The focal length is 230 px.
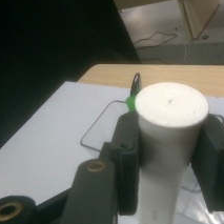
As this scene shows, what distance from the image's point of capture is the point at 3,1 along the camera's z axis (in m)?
1.199

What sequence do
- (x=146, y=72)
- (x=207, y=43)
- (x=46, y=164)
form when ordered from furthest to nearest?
(x=207, y=43), (x=146, y=72), (x=46, y=164)

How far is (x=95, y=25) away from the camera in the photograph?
58.07 inches

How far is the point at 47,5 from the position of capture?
4.414 ft

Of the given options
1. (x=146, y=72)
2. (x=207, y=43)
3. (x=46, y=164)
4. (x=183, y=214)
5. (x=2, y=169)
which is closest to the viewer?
(x=183, y=214)

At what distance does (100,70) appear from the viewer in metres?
0.604

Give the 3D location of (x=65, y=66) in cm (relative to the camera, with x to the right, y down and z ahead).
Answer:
(-27.7, -28.0, 147.0)

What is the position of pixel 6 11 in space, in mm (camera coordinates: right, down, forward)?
(-511, -499, 1214)

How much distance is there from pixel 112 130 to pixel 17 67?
1153 millimetres

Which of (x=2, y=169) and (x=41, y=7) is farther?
(x=41, y=7)

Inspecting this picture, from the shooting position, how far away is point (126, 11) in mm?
2912

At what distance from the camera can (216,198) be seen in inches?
2.84

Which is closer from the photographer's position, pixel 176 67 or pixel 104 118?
pixel 104 118

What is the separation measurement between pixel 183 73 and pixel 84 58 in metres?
1.201

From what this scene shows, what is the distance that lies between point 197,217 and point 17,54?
4.112 feet

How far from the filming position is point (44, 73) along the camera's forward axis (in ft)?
4.521

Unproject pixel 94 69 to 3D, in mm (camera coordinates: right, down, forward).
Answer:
(-45, -112, 625)

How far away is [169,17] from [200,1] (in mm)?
550

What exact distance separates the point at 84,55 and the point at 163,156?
1.531 meters

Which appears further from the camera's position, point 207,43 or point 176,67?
point 207,43

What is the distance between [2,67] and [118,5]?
1162mm

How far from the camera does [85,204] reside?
0.183ft

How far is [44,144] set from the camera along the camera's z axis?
17.68 inches
